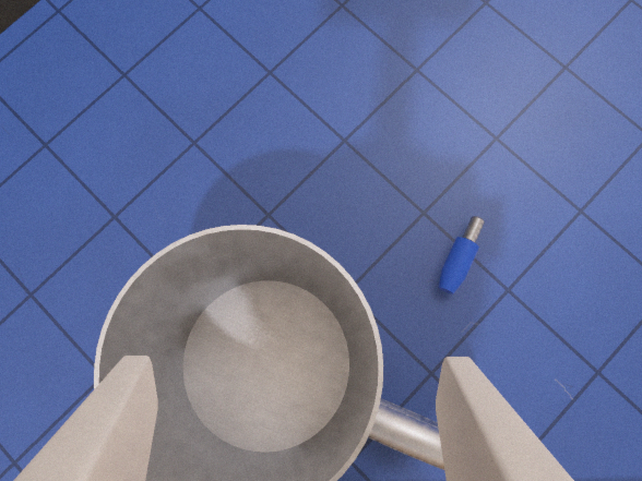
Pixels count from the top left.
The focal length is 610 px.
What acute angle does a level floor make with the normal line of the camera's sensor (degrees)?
About 79°.
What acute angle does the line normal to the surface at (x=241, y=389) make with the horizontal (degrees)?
About 90°.
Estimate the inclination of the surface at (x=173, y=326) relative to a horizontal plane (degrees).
About 83°.
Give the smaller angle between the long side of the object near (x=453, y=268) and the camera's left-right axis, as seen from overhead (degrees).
About 64°.
